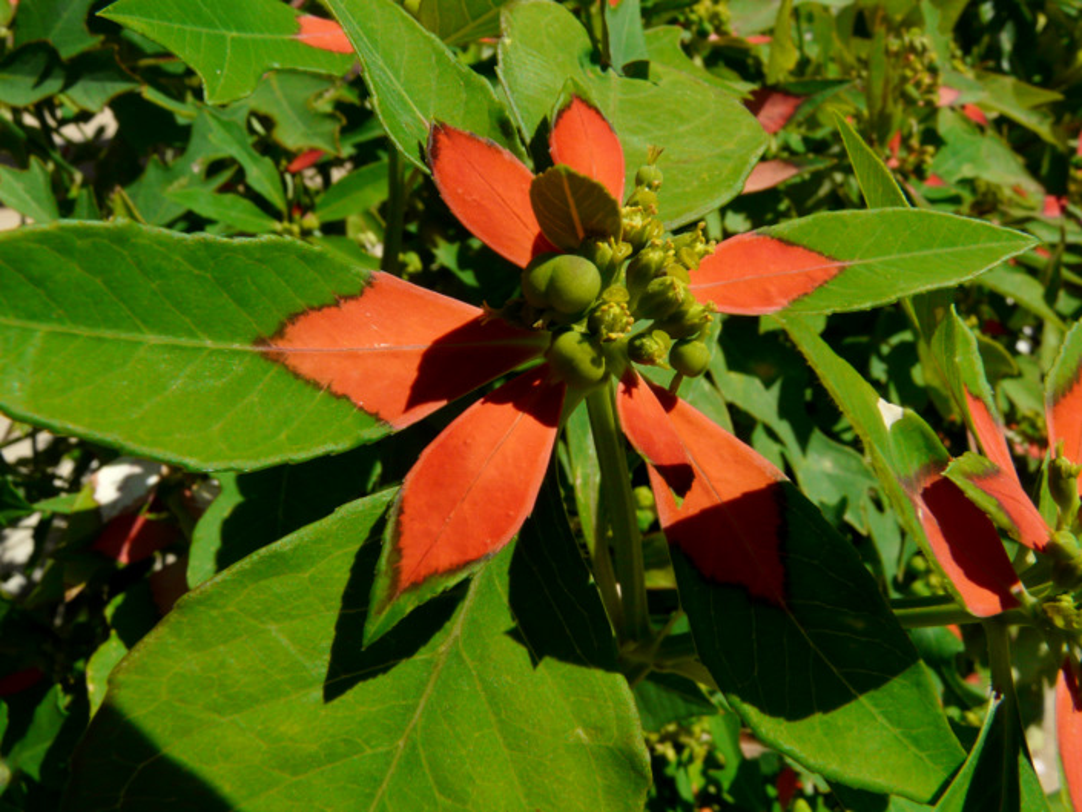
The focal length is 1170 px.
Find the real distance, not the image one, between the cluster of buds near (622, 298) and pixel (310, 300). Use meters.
0.029m
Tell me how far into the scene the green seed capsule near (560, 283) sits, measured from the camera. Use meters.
0.105m
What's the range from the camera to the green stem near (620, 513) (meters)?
0.126m
